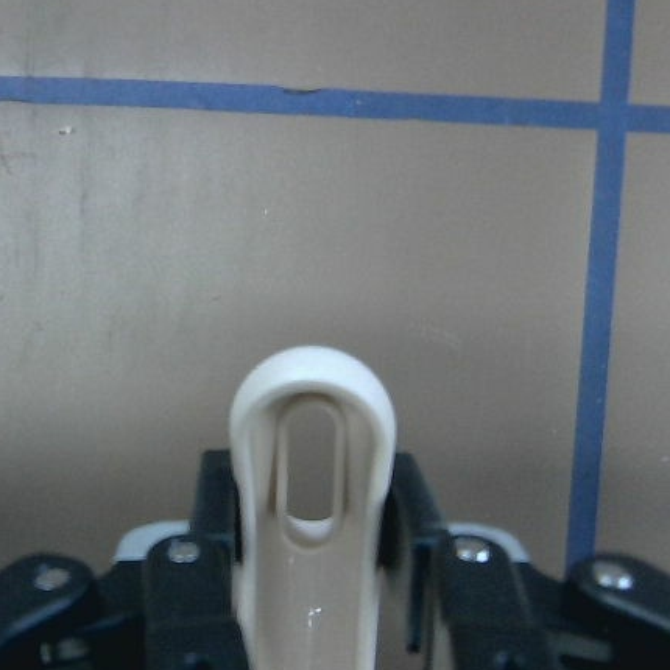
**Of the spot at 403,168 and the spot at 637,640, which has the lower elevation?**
It's the spot at 403,168.

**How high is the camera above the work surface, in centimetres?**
It's 26.5cm up.

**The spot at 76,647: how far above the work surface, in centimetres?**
It's 16.6cm up.

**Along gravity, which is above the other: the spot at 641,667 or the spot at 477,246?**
It's the spot at 641,667.

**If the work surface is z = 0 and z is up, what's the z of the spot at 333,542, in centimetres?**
It's 11.0cm up.

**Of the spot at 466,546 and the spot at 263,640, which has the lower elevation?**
It's the spot at 263,640.

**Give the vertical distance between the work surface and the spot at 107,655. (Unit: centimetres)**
It's 16.3cm up.

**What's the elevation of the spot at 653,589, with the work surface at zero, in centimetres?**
Its height is 15.9cm.

